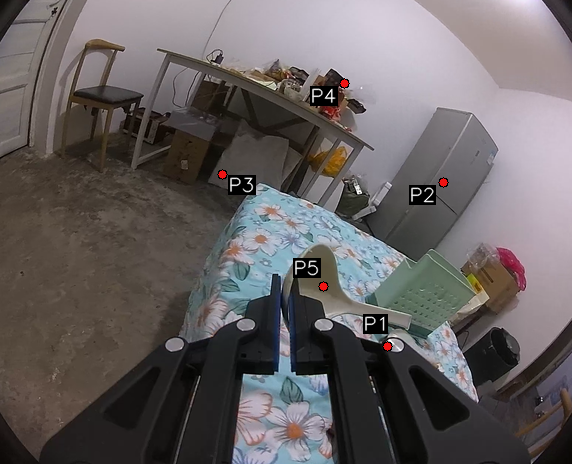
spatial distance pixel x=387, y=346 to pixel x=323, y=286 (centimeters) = 8
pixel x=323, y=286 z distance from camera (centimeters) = 14
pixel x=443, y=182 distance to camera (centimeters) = 170
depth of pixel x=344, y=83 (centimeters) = 162
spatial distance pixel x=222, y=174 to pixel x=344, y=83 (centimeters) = 131
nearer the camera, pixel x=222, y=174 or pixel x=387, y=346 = pixel x=387, y=346
